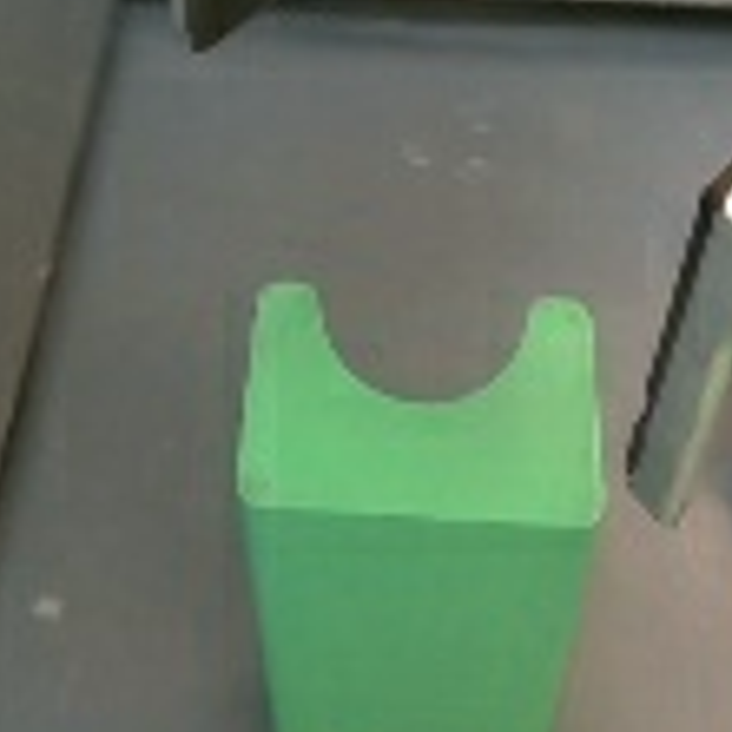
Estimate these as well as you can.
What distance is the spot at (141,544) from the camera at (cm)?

27.6 centimetres.

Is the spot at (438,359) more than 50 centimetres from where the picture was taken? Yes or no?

No.

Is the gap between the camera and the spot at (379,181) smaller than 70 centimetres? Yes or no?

Yes.

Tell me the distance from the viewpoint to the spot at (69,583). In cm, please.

27.1 centimetres.

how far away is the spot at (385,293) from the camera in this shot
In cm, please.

31.8 centimetres.

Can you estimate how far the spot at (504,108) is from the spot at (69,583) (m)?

0.187 metres.

